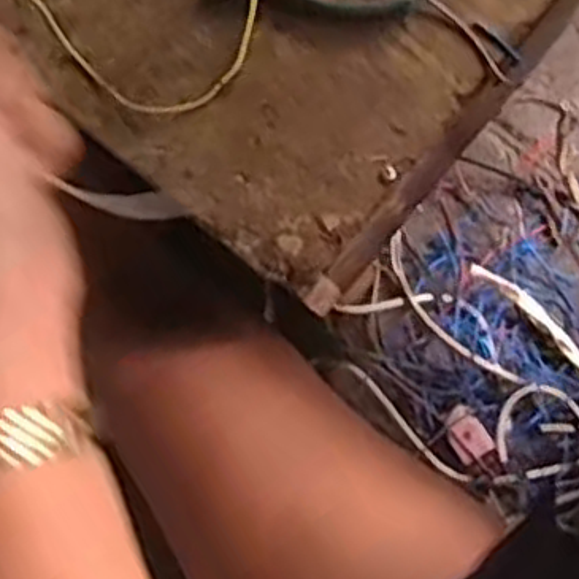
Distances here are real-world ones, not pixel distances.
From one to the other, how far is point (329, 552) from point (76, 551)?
0.270m

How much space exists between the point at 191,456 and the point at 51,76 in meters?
0.229

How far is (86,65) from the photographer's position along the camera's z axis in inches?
20.79

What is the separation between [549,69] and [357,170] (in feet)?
1.320

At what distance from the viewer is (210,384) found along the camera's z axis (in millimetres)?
604

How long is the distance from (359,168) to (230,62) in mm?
90

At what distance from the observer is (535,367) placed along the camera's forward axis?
781 millimetres

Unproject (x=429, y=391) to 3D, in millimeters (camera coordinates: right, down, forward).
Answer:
(111, 80, 788)

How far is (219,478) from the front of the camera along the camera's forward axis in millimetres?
592

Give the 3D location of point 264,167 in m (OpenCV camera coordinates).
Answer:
(-0.013, -0.063, 0.510)

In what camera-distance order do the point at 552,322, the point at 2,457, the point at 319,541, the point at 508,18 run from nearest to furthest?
the point at 2,457 → the point at 508,18 → the point at 319,541 → the point at 552,322

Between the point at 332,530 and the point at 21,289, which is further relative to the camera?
the point at 332,530

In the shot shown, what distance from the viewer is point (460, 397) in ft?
2.576

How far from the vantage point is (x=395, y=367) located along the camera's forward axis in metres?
0.793

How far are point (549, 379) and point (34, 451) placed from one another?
1.755 ft

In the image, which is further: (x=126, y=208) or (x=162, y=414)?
(x=162, y=414)

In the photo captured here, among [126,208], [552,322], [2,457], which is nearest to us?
[2,457]

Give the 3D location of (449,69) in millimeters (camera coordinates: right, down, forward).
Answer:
(83, -115, 505)

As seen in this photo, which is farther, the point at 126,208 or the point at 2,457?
the point at 126,208

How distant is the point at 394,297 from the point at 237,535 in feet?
0.941

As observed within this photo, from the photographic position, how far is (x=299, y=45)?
517 millimetres

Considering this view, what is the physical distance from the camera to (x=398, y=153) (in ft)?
1.642

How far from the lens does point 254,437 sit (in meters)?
0.598
